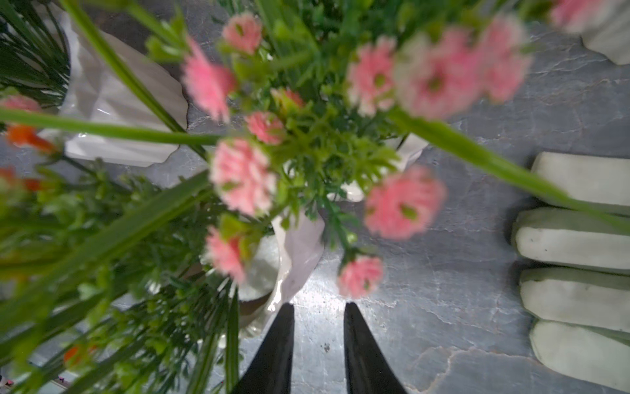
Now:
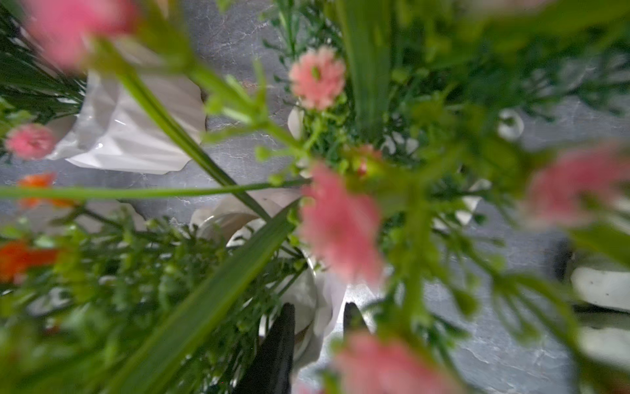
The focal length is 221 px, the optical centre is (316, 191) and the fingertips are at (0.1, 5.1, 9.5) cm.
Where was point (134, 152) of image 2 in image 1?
[117, 142]
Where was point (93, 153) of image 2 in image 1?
[77, 141]
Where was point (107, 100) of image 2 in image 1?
[89, 90]
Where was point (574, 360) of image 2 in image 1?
[524, 314]
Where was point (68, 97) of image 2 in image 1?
[53, 90]
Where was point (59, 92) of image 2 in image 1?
[44, 85]
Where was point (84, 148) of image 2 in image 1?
[68, 136]
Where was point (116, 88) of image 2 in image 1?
[99, 79]
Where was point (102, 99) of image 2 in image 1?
[84, 89]
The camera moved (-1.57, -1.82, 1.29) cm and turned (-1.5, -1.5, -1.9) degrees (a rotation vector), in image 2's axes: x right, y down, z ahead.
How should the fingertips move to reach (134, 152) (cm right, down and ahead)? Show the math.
Same point in image 1: (117, 142)
Lens distortion: small
Corrected for the turn = (117, 142) rotated by (1.5, 1.5, 1.9) degrees = (128, 131)
Shift in y = 131 - 152 = -21 px
Pixels from centre = 131 - 191 = -60 px
Depth = (focal length × move down - pixels from centre × move ahead) / shift = (221 × (-1.82) - (-60) × 1.29) / (-21) = (-402.22 - (-77.4)) / (-21) = -324.82 / (-21) = 15.5 cm
Right of the camera ≈ -12.8 cm
Down from the camera ≈ -2.5 cm
From the fingertips = (right, down, depth) - fingertips = (-12.8, -2.5, 15.5) - (0.1, 5.1, 9.5) = (-12.9, -7.6, 6.0) cm
Is that point where the fingertips would close? no
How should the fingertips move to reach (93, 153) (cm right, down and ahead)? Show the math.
Same point in image 1: (77, 141)
Lens distortion: small
Corrected for the turn = (77, 141) rotated by (1.5, 1.5, 1.9) degrees = (90, 129)
Shift in y = 129 - 153 = -24 px
Pixels from centre = 129 - 191 = -62 px
Depth = (focal length × move down - pixels from centre × move ahead) / shift = (221 × (-1.82) - (-62) × 1.29) / (-24) = (-402.22 - (-79.98)) / (-24) = -322.24 / (-24) = 13.4 cm
Right of the camera = (x - centre x) × depth / focal length = (93 - 316) × 13.4 / 221 = -13.5 cm
Down from the camera = (y - centre y) × depth / focal length = (153 - 191) × 13.4 / 221 = -2.3 cm
From the fingertips = (right, down, depth) - fingertips = (-13.5, -2.3, 13.4) - (0.1, 5.1, 9.5) = (-13.6, -7.4, 3.9) cm
Is that point where the fingertips would close? no
